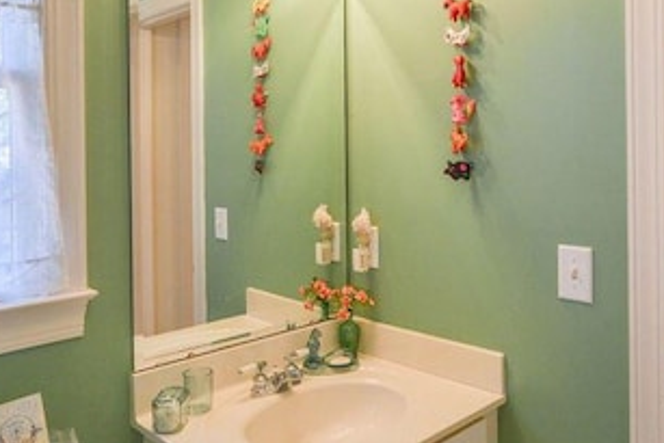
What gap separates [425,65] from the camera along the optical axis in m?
1.68

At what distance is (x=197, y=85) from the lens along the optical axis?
1.61m

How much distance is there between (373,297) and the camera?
6.38ft

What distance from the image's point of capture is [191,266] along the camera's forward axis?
1.65m

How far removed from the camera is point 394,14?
174 cm

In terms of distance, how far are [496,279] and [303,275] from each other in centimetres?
61

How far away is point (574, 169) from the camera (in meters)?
1.42

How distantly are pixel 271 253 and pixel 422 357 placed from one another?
1.77 feet

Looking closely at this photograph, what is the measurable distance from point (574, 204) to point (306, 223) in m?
0.81

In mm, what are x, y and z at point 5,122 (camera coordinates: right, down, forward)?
(-696, -218, 1277)

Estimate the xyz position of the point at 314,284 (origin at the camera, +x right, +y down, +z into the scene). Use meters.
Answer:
(-0.05, 0.18, 1.88)

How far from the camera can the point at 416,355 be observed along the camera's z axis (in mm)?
1818

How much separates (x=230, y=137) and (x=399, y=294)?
2.30ft

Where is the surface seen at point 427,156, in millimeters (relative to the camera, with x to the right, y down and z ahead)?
(280, -196, 1721)

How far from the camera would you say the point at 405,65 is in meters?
1.73

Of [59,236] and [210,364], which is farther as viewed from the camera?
[210,364]

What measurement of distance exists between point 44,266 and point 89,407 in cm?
36

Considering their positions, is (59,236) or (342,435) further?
(342,435)

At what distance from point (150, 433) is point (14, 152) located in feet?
2.36

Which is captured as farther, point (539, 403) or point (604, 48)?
point (539, 403)

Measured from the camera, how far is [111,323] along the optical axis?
1499 millimetres
